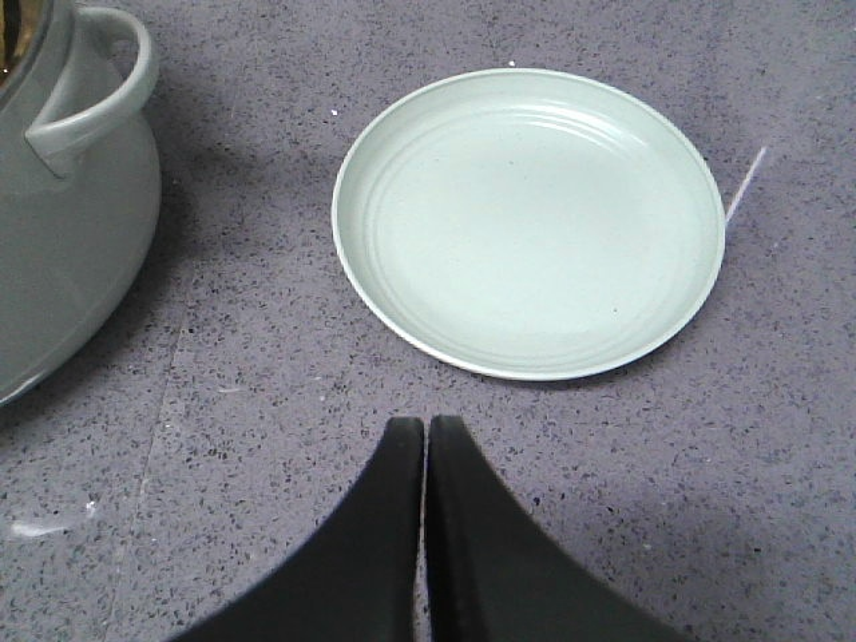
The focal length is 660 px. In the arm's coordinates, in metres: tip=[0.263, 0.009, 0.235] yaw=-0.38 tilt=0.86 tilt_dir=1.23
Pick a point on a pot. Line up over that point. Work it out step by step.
Pot: pixel (78, 154)
Going straight down, the gripper lands at: (440, 574)
Gap right in the image: about -0.138 m
Gap up in the image: about 0.142 m
Image right, in the arm's axes = (cos(yaw), sin(yaw)) = (cos(-0.38), sin(-0.38)) = (0.929, -0.371)
Image up, in the arm's axes = (-sin(yaw), cos(yaw)) = (0.371, 0.929)
Move = gap right * image right + gap up * image up = -0.138 * (0.929, -0.371) + 0.142 * (0.371, 0.929) = (-0.076, 0.183) m
New position = tip + move = (0.263, 0.009) + (-0.076, 0.183) = (0.187, 0.192) m
Length of the move = sqrt((-0.076)^2 + 0.183^2) = 0.198 m
Lined up before moving (within 0.02 m)? 0.198 >= 0.02, so no
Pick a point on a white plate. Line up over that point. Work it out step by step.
White plate: pixel (530, 226)
Going straight down, the gripper lands at: (440, 574)
Gap right in the image: about 0.049 m
Gap up in the image: about 0.175 m
Image right, in the arm's axes = (cos(yaw), sin(yaw)) = (cos(-0.38), sin(-0.38)) = (0.929, -0.371)
Image up, in the arm's axes = (-sin(yaw), cos(yaw)) = (0.371, 0.929)
Move = gap right * image right + gap up * image up = 0.049 * (0.929, -0.371) + 0.175 * (0.371, 0.929) = (0.110, 0.144) m
New position = tip + move = (0.263, 0.009) + (0.110, 0.144) = (0.373, 0.153) m
Length of the move = sqrt(0.110^2 + 0.144^2) = 0.181 m
Lined up before moving (within 0.02 m)? 0.181 >= 0.02, so no
